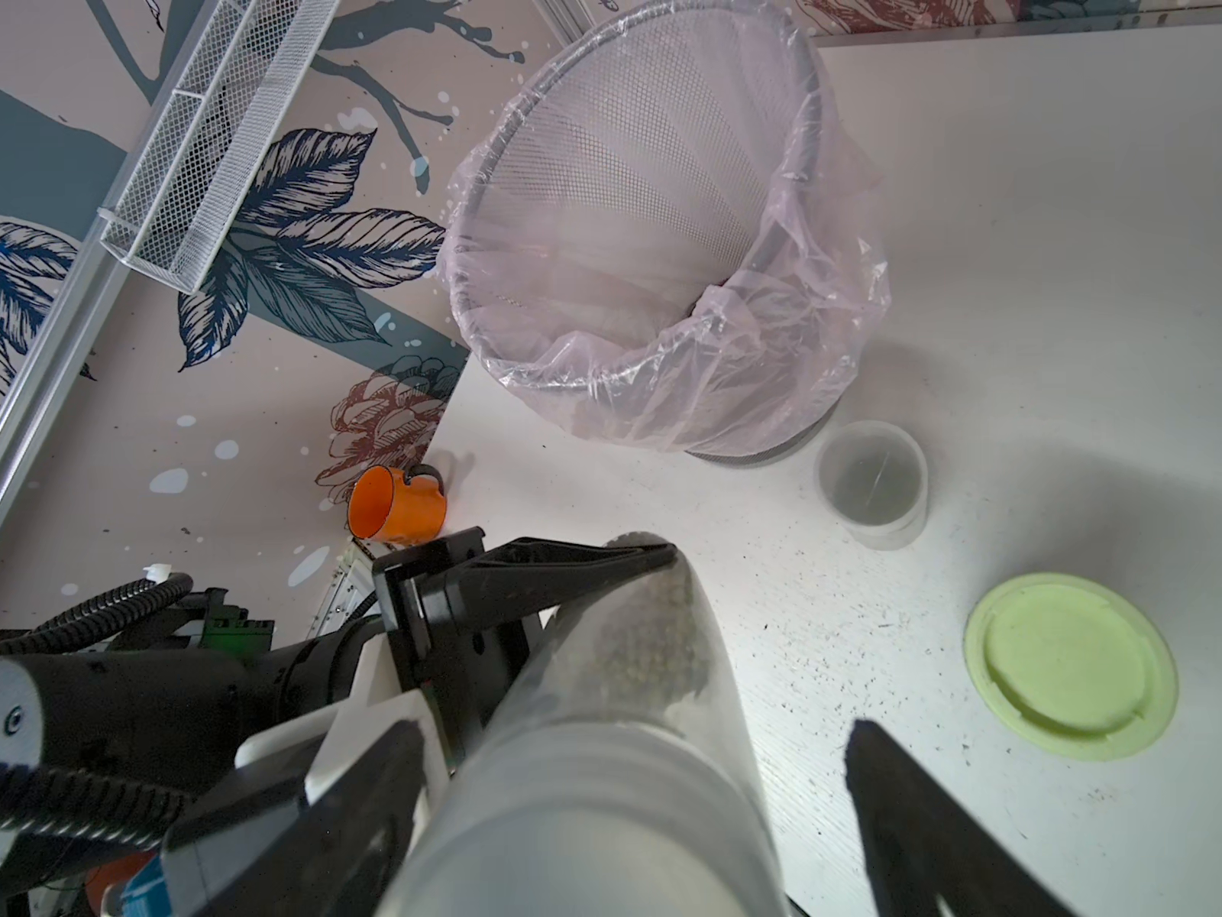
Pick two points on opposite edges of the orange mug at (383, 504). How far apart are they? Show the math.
True size ≈ 11.7 cm
Opposite edges: (349, 504), (446, 504)
Size in pixels = 446 - 349 = 97 px
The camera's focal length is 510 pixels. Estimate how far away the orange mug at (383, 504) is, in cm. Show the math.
Distance from the camera = focal length * true size / size in pixels = 510 * 11.7 / 97 = 61.5 cm
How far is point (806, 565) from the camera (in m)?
0.445
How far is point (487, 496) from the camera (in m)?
0.655
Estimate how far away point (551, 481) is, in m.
0.610
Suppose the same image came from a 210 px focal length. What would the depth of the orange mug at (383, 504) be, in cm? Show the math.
Distance from the camera = focal length * true size / size in pixels = 210 * 11.7 / 97 = 25.3 cm
